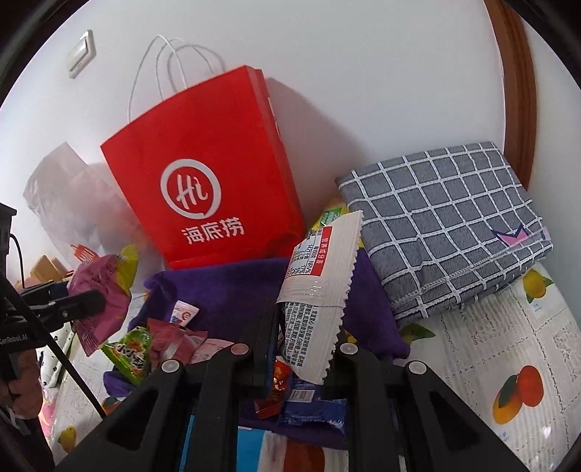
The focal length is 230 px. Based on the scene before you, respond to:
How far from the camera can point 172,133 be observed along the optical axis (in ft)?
0.701

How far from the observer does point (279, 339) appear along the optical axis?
0.088 m

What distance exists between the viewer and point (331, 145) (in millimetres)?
333

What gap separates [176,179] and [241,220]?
0.099 metres

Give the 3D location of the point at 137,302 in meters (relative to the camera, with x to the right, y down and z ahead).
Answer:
(-0.298, 0.124, 0.351)

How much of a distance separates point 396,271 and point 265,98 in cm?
25.2

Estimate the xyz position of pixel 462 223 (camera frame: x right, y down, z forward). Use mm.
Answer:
(236, -21, 245)

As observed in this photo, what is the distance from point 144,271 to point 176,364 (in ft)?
1.138

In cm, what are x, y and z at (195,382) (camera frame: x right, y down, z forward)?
(-3.3, 4.9, 6.0)

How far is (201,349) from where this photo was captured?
223 mm

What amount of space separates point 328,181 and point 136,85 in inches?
15.19

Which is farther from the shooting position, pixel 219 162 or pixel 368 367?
pixel 219 162

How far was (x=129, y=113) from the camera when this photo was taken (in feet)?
0.922

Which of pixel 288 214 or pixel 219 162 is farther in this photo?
pixel 288 214

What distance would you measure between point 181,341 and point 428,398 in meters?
0.243

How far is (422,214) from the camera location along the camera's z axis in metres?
0.267

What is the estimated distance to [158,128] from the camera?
20.8cm

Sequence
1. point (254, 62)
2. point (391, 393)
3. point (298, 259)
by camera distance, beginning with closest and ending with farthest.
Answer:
point (391, 393) < point (298, 259) < point (254, 62)

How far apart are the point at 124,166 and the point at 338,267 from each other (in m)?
0.303

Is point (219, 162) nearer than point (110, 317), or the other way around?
point (110, 317)

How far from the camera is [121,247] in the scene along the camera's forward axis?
0.976ft

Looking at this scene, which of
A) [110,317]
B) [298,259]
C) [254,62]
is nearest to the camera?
[298,259]

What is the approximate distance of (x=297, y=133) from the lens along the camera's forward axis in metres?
0.324
